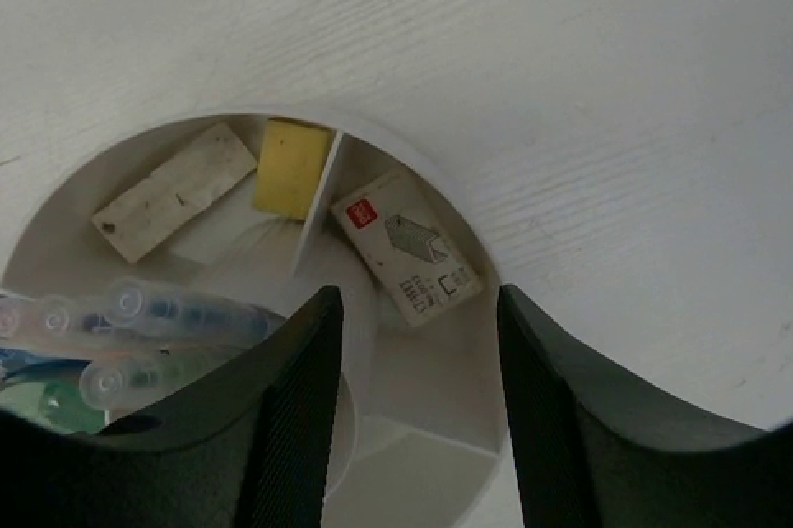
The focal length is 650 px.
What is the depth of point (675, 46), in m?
0.26
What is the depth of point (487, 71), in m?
0.26
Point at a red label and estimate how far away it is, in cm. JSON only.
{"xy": [359, 214], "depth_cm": 22.3}
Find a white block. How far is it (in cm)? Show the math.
Location: (213, 162)
Edges: (111, 241), (241, 143)
Apparent size = sqrt((241 - 111)^2 + (241 - 143)^2) = 163 px
Physical size: about 5.3 cm
Depth = focal length * physical size / apparent size = 650 * 5.3 / 163 = 21.1 cm
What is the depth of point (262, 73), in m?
0.26
